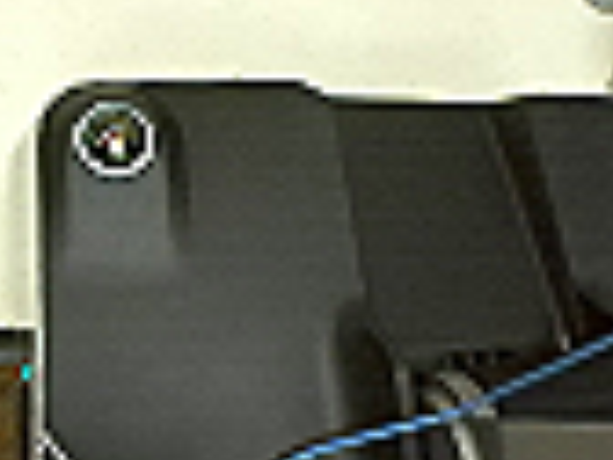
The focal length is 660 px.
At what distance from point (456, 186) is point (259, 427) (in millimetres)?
281

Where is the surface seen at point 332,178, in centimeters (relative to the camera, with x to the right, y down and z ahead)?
(2.0, -3.9, 50.8)

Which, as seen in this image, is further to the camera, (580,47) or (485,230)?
(580,47)

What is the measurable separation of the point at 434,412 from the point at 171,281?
19.2cm

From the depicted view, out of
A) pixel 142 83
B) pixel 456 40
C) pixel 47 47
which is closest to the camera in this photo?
pixel 142 83

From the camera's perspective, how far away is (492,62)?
92.3 centimetres

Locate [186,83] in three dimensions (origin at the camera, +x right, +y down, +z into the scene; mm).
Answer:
(-89, -109, 494)

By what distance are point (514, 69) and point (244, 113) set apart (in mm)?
559

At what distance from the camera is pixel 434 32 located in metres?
0.91

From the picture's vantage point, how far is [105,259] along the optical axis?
1.459 feet

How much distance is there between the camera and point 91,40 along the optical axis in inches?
30.85

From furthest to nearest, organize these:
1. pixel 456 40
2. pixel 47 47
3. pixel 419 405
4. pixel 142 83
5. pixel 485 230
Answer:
pixel 456 40 > pixel 47 47 > pixel 485 230 > pixel 142 83 > pixel 419 405

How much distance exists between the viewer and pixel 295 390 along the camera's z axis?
1.450 ft

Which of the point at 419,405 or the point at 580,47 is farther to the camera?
the point at 580,47

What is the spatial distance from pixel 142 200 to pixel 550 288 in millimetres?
345

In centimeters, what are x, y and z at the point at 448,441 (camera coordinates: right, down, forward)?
(8.4, 12.5, 39.1)

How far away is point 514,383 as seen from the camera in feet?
1.28

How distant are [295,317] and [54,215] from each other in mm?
175

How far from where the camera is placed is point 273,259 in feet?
1.55

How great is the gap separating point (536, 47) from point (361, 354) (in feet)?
2.18

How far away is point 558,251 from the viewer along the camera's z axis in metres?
0.56

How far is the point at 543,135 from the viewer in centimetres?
58.9

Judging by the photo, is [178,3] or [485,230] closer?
[485,230]
